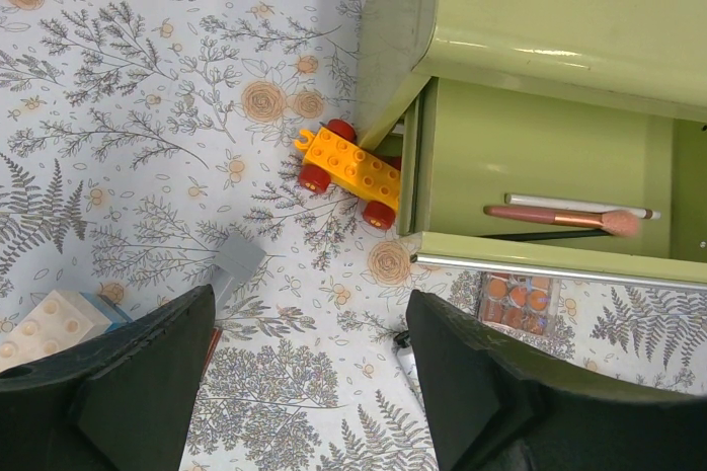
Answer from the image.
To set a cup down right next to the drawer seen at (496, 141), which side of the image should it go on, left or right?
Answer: Right.
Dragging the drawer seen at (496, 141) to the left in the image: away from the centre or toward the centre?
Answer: Toward the centre.
